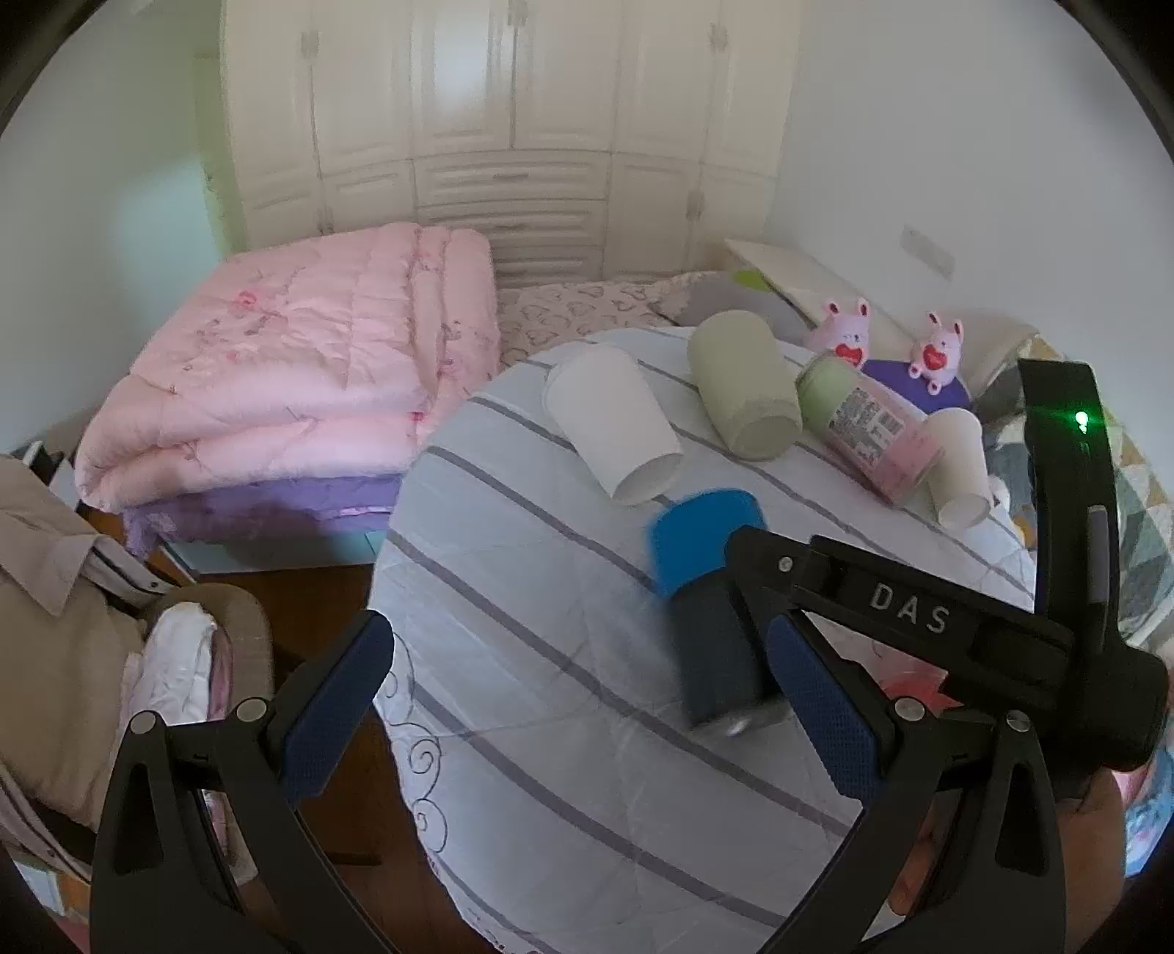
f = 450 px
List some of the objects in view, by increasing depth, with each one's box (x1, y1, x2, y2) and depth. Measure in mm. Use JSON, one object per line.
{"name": "white cloth", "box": [371, 329, 1035, 954], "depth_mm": 172}
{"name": "white cup", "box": [543, 344, 683, 506], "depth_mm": 272}
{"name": "beige chair", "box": [29, 583, 274, 884], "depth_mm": 468}
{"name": "pink rabbit figurine", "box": [807, 298, 871, 368], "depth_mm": 613}
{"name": "pink rabbit figurine", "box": [908, 313, 963, 396], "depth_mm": 681}
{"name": "pink quilt", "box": [77, 224, 499, 512], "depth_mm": 700}
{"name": "purple blanket", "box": [122, 474, 402, 558], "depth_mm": 765}
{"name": "bed", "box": [122, 273, 706, 576], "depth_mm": 792}

